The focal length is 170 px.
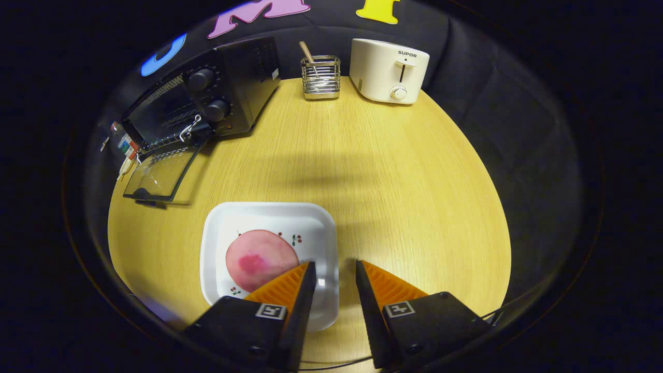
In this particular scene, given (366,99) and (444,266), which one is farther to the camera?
(366,99)

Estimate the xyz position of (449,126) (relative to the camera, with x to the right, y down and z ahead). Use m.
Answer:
(0.255, -0.161, 0.284)

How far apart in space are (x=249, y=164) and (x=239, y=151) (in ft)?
0.144

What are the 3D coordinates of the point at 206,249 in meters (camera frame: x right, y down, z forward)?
(-0.151, 0.082, 0.136)

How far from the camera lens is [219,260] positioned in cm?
14.4

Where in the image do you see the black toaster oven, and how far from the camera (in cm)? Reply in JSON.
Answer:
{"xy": [228, 88], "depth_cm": 14.8}

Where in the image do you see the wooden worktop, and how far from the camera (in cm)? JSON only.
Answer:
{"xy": [394, 175], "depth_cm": 21.1}

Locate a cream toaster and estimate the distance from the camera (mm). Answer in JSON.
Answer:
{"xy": [388, 70], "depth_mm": 222}

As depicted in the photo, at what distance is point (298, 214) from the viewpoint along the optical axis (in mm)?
176

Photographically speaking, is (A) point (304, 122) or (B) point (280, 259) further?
(A) point (304, 122)

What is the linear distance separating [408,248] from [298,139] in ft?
0.775

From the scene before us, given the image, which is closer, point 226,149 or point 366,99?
point 226,149

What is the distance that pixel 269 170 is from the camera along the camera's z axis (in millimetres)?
221

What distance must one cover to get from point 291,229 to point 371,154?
15.8 cm

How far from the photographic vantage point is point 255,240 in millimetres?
162

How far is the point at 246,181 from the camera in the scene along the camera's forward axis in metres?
0.213

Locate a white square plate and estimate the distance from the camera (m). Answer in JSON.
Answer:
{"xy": [218, 233], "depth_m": 0.161}

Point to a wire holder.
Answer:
(321, 78)

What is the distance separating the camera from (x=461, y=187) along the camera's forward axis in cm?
20.3

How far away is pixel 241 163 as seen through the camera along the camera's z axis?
0.747 ft

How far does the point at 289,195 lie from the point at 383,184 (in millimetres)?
116

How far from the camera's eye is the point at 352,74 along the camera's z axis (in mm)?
332
